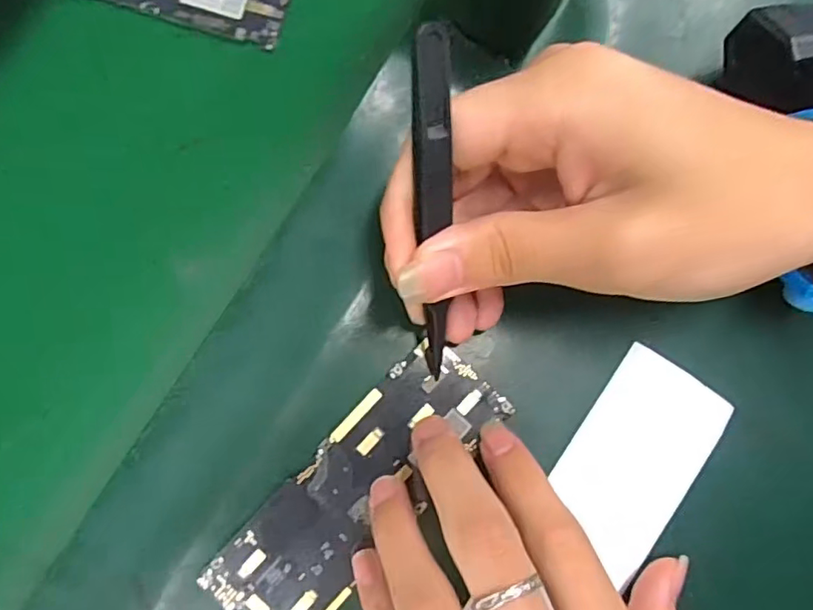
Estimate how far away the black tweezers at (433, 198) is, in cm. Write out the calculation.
Edge pixels: (431, 21), (431, 375)
True size parallel to the image plane ≈ 11.1 cm
Size in the image = 375 - 21 = 354 px
Focal length ≈ 580 px
Depth = focal length · true size / size in the image = 580 · 11.1 / 354 = 18.2 cm
